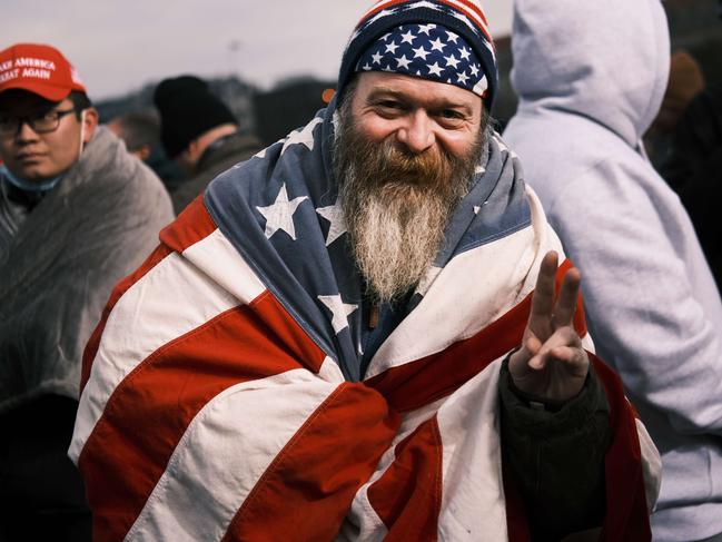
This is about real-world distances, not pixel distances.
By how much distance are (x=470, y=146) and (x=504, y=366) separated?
57 centimetres

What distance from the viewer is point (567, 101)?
3.27 metres

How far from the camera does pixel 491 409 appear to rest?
2.28m

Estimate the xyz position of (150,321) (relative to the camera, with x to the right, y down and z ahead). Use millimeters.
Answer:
(-472, 112, 2504)

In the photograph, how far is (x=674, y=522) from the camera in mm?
2971

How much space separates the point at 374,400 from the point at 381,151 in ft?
1.86

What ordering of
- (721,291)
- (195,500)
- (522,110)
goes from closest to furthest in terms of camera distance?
(195,500)
(522,110)
(721,291)

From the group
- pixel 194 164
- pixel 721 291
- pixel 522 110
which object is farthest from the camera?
pixel 194 164

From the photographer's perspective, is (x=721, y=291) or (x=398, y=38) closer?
(x=398, y=38)

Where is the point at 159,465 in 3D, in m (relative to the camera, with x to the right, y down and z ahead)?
(-0.43, 0.42, 2.40)

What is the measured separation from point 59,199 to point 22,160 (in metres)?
0.20

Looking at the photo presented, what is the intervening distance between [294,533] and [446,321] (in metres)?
0.55

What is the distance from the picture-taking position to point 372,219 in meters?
2.55

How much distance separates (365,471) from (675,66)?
405 cm

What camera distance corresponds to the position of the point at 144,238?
12.7ft

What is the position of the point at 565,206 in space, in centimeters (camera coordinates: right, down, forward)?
(56, -18, 304)

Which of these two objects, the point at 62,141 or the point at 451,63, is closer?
the point at 451,63

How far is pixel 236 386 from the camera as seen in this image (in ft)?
7.89

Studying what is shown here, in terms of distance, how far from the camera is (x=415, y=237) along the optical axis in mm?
2547

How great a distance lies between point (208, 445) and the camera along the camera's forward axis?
2340 millimetres

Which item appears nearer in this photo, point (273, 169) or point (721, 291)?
point (273, 169)

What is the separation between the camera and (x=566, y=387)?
86.7 inches

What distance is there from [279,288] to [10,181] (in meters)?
2.04
